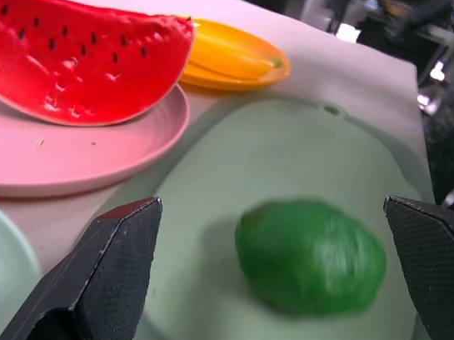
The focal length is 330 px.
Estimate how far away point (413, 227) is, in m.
0.086
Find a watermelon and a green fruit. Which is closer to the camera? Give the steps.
Watermelon: pixel (71, 63), depth ≈ 22.1 cm
Green fruit: pixel (309, 259), depth ≈ 13.7 cm
Comparison: 13.7 < 22.1
Closer: green fruit
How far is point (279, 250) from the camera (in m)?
0.142
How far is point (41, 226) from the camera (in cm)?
16.8
